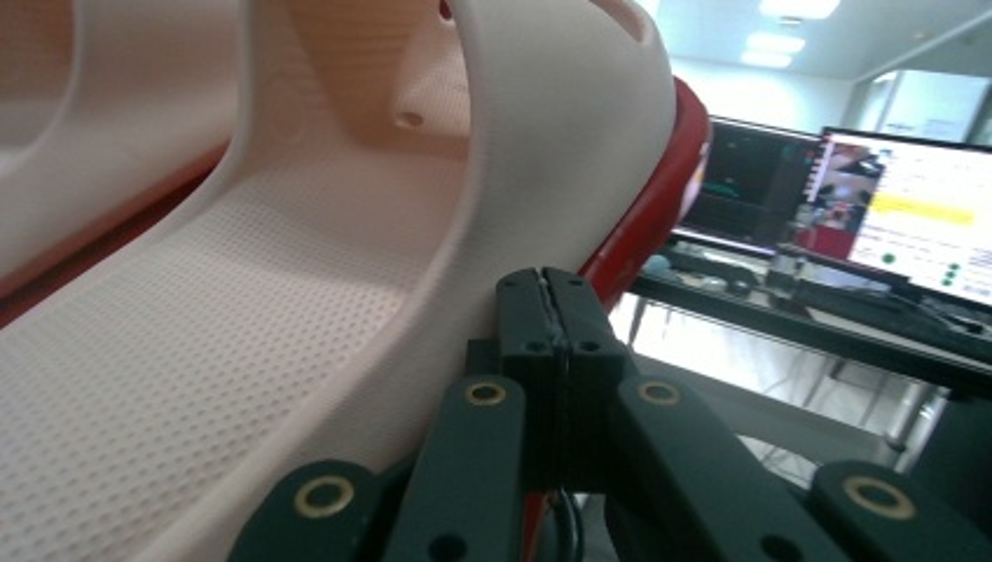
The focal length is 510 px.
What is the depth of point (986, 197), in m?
1.190
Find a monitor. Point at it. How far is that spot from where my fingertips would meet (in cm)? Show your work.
Where the fingertips would meet: pixel (535, 310), depth: about 11.2 cm
Monitor: pixel (763, 158), depth: about 145.1 cm
Ahead = object depth - fingertip depth = 145.1 - 11.2 = 133.9 cm
Right of the fingertips: about 76.2 cm
Down from the fingertips: about -35.7 cm
Total distance = sqrt(ahead^2 + right^2 + down^2) = sqrt(133.9^2 + 76.2^2 + (-35.7)^2) = 158.1 cm
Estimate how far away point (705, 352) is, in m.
1.866
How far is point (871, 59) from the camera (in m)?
3.672
